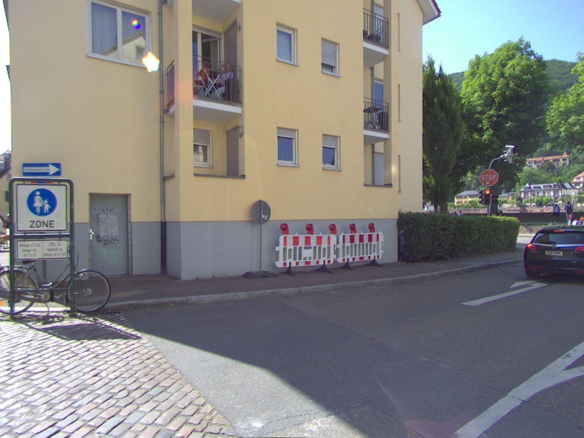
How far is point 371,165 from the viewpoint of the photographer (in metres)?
13.9

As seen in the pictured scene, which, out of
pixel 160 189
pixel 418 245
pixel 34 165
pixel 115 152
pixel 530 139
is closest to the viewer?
pixel 34 165

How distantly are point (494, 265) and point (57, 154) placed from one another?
44.6ft

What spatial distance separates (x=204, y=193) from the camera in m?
8.72

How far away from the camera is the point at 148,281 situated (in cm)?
821

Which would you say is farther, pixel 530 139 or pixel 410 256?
pixel 530 139

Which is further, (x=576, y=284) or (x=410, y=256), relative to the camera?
(x=410, y=256)

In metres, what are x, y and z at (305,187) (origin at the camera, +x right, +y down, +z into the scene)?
(0.39, -0.88, 10.54)

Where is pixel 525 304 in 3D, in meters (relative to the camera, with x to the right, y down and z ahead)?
(4.24, 1.50, 6.73)

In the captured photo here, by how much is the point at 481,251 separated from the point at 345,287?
1031 cm

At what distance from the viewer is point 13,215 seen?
548cm

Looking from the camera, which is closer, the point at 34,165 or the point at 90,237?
the point at 34,165

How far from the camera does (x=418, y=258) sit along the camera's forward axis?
42.7ft

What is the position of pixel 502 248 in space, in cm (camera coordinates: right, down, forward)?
(995, 132, 1750)

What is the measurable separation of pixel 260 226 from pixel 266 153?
6.30 feet

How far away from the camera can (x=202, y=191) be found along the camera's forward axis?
8.69 m

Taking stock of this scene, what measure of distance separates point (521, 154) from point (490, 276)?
33604 millimetres

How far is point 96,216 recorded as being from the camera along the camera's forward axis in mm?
8774

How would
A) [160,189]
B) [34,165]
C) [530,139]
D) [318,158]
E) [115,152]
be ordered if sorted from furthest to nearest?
1. [530,139]
2. [318,158]
3. [160,189]
4. [115,152]
5. [34,165]

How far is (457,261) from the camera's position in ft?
41.6

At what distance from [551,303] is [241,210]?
6.84 meters

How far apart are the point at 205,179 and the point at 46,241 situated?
3.76m

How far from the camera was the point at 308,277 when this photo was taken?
9561 mm
